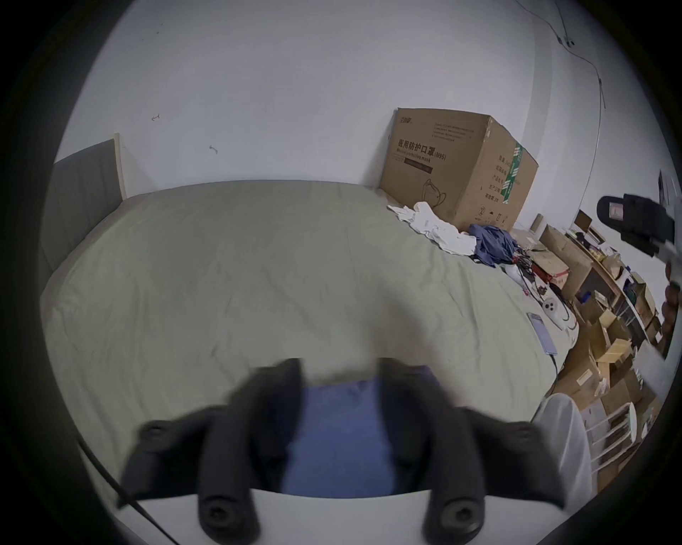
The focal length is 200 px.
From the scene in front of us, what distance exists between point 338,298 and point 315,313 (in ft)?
0.180

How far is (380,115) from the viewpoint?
0.851 meters

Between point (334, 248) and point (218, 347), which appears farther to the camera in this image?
point (334, 248)

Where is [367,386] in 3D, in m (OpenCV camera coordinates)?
(0.032, 0.141, 0.223)

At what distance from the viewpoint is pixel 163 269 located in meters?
0.314

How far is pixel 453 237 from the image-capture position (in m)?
0.606

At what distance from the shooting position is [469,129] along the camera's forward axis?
49.8cm

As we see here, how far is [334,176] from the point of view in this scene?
1.030 metres

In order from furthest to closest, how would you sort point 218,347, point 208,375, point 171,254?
point 171,254 → point 218,347 → point 208,375

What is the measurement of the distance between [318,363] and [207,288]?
235 mm

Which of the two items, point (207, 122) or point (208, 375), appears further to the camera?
point (207, 122)

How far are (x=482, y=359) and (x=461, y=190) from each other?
1.909 ft

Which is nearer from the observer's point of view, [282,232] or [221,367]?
[221,367]

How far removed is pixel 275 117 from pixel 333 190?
0.474 metres

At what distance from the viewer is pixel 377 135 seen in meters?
0.930

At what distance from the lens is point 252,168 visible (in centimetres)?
86.1

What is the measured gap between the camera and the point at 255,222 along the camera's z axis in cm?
52.2

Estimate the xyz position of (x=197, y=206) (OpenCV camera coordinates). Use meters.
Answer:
(-0.503, -0.234, 0.563)

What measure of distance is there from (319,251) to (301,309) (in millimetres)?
179

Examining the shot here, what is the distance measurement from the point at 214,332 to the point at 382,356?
0.248 metres

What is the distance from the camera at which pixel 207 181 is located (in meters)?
0.817

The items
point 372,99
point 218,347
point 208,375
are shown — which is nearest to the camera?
point 208,375

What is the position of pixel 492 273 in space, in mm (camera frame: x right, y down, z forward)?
(500, 2, 546)
